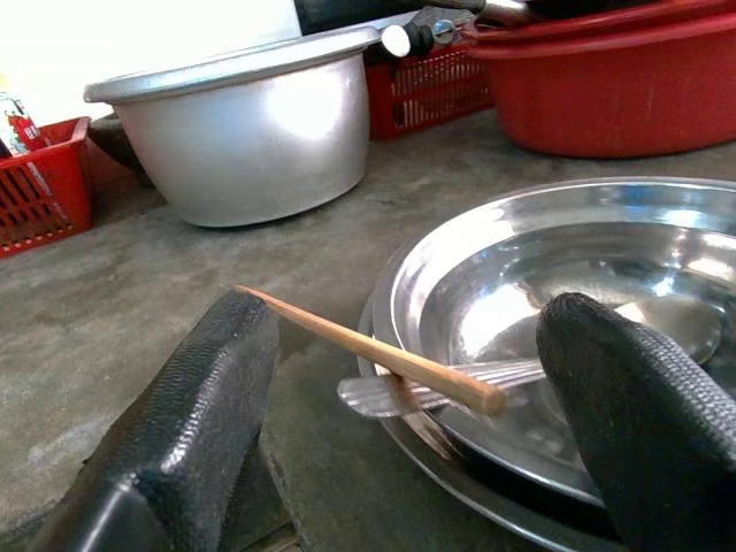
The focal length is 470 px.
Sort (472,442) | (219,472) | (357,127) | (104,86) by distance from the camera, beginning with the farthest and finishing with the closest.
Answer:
(357,127), (104,86), (472,442), (219,472)

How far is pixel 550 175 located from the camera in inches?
13.82

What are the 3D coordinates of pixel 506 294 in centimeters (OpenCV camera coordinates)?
(5.5, 0.8, 18.8)

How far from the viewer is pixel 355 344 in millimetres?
133

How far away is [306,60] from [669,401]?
29.4 centimetres

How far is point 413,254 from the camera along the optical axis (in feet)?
0.588

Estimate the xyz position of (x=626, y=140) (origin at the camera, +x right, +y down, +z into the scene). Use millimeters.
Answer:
(186, -98, 334)

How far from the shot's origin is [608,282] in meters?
0.184

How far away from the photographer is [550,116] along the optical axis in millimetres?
353

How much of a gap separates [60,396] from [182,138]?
0.181 m

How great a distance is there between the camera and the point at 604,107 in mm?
323

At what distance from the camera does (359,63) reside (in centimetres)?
35.2

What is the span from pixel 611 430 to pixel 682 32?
0.969 ft

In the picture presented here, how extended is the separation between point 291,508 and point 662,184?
185mm

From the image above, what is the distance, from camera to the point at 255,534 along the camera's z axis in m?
0.149

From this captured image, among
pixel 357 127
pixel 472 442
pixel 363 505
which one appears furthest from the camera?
pixel 357 127

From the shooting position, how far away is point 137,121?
322 millimetres

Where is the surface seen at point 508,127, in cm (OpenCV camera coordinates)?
(12.2, -13.0, 40.6)

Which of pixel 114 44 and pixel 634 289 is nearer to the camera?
pixel 634 289

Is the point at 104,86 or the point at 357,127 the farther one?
the point at 357,127

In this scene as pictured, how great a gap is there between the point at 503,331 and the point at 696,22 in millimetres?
237

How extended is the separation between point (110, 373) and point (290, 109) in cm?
19.9

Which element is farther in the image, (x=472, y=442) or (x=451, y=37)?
(x=451, y=37)
